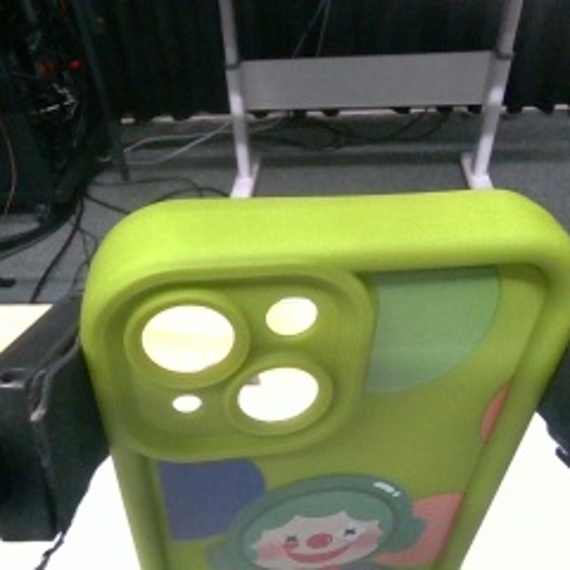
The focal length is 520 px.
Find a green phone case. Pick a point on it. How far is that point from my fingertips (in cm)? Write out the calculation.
Where the fingertips would meet: at (315, 313), depth ~ 11.2 cm
Green phone case: at (331, 393), depth ~ 7.8 cm
Ahead = object depth - fingertip depth = 7.8 - 11.2 = -3.4 cm
Right of the fingertips ~ 0.0 cm
Down from the fingertips ~ 1.0 cm
Distance = sqrt(ahead**2 + right**2 + down**2) = sqrt((-3.4)**2 + 0.0**2 + 1.0**2) = 3.5 cm
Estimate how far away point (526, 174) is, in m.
1.68
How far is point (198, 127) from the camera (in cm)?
205.7
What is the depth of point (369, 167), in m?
1.76
